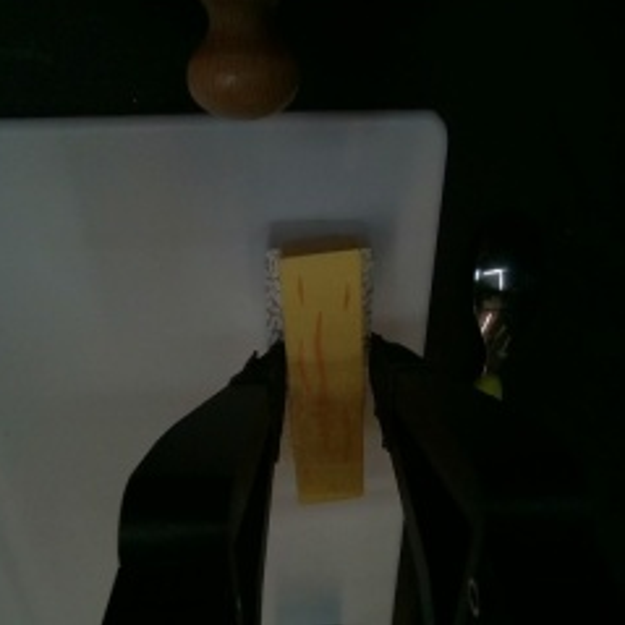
Not the pixel distance, the real one: how far is the point at (275, 594) from the egg at (328, 375), in inches?

5

What's the z-distance of the point at (563, 27) from the camera, in inches?

5

Work out how far the egg at (328, 375) is from the camera's viewpoint. (in inches)

5

Distance of the point at (307, 592) relative to the white rice block at (325, 333), in inches?

6

Which is farther out, the point at (307, 592) or the point at (16, 194)?

point at (307, 592)

Any idea how far the point at (16, 194) is from the point at (84, 417), in inches?

3

